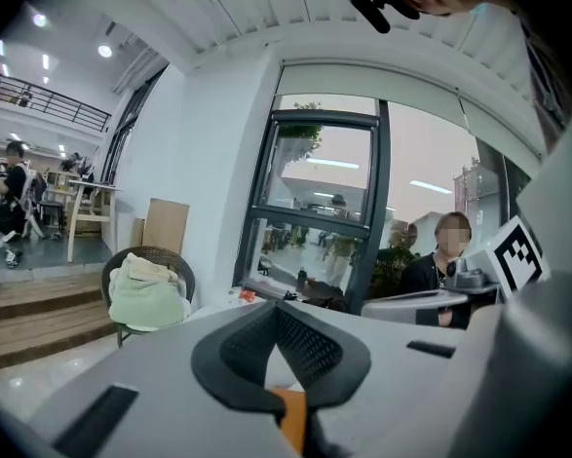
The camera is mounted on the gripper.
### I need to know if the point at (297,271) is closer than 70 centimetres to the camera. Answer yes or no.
No

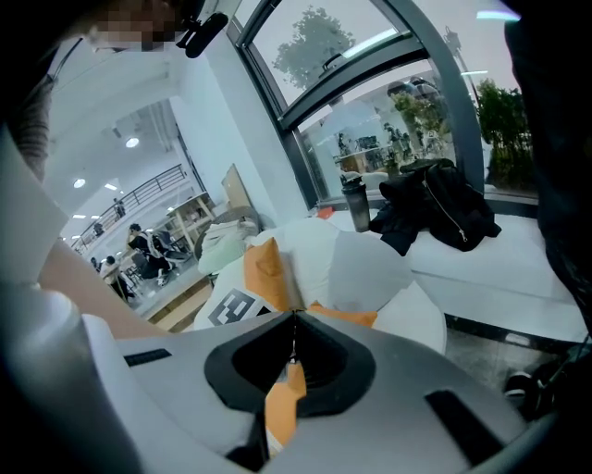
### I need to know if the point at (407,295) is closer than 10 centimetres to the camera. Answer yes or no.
No

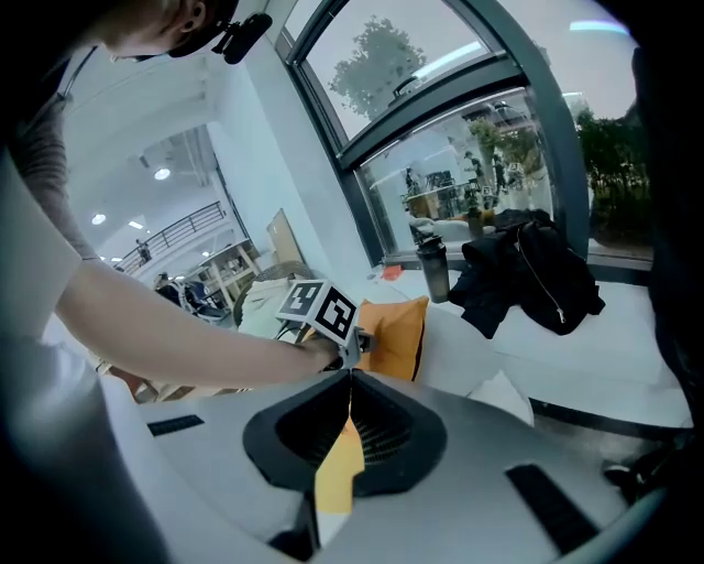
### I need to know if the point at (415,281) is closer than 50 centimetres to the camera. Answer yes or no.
No

